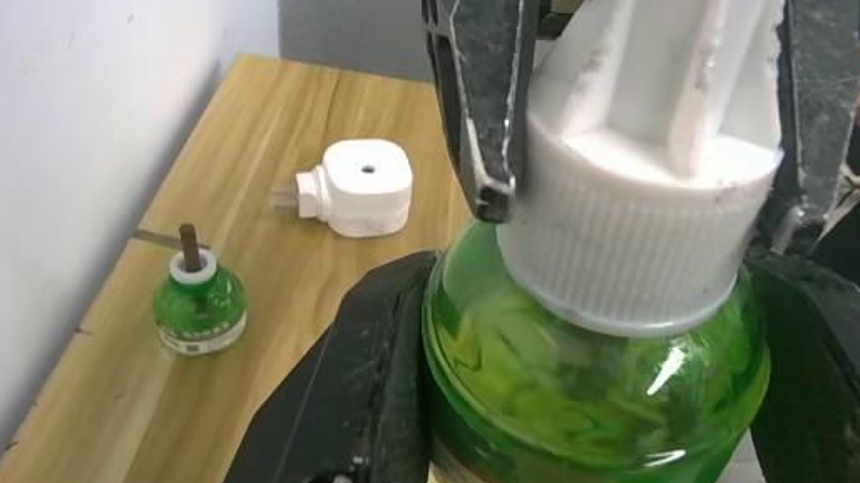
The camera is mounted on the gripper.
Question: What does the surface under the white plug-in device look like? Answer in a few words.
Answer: Light brown wood grain

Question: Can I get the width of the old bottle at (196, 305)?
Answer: 0.042 meters.

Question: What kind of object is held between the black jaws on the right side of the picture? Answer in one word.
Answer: Bottle

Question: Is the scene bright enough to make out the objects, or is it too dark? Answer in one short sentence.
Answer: The scene is bright enough to make out the objects clearly.

